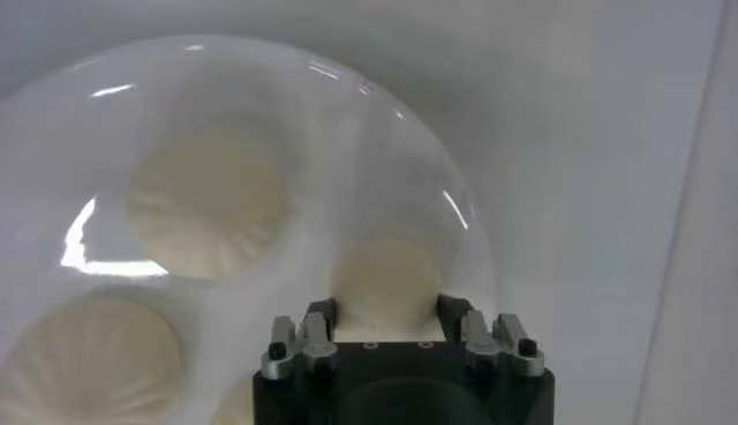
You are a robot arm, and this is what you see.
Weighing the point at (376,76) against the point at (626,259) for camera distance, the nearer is the point at (376,76).
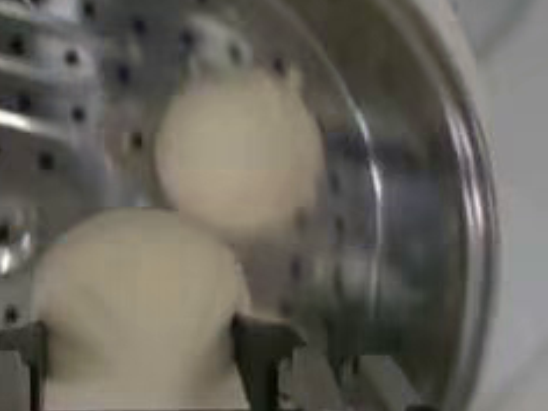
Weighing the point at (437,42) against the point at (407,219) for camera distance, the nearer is the point at (437,42).
